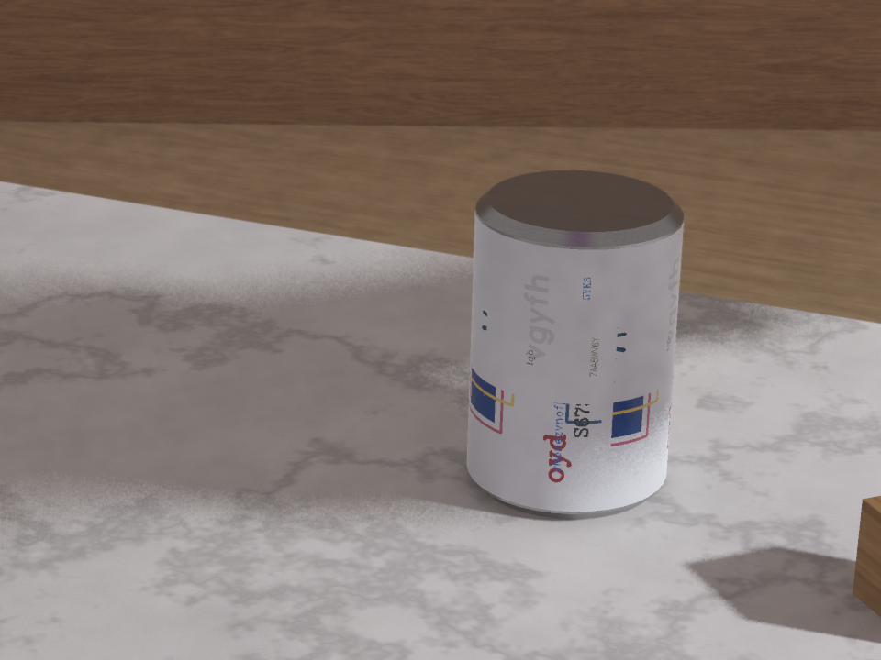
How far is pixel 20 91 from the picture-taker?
4206mm

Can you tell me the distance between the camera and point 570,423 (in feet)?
2.779

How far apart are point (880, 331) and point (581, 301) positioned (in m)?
0.253

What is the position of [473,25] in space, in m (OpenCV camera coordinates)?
(0.057, -0.532, 4.198)

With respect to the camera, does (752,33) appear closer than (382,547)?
No

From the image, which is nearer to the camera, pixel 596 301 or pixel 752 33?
pixel 596 301

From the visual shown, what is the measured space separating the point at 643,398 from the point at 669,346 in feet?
0.070

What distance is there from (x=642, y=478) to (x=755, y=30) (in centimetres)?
344.1

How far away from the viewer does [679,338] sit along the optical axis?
3.364 feet

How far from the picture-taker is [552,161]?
4.098 metres

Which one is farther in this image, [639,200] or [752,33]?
[752,33]

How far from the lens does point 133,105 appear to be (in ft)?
13.863

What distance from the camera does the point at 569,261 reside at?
82.4 centimetres

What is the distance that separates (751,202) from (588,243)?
314.8 cm

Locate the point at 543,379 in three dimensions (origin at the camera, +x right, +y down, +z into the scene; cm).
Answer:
(3.6, 1.8, 84.3)

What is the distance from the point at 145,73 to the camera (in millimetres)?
4204

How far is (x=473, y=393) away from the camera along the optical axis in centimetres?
87.2
